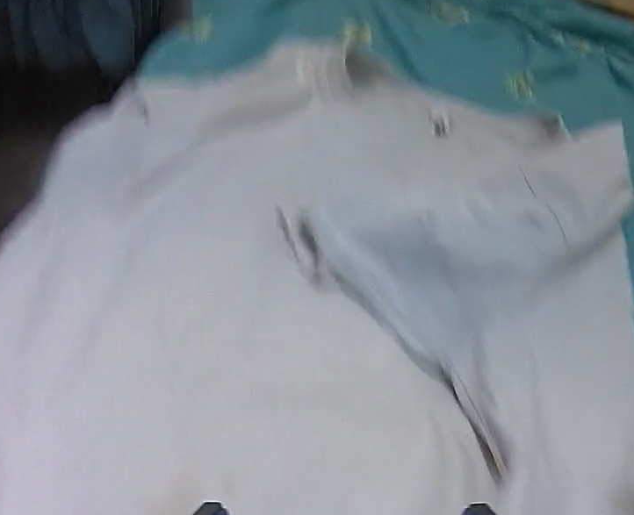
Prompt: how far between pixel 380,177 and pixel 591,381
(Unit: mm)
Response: Just about 214 millimeters.

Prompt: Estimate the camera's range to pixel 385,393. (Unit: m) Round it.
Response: Close to 0.33 meters.

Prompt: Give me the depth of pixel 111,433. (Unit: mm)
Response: Pixel 111,433 sits about 290 millimeters away.

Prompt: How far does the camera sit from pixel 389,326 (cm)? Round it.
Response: Around 37 centimeters.

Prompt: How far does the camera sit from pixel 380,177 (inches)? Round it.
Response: Pixel 380,177 sits about 19 inches away.

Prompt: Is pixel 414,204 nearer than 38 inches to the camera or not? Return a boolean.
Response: True

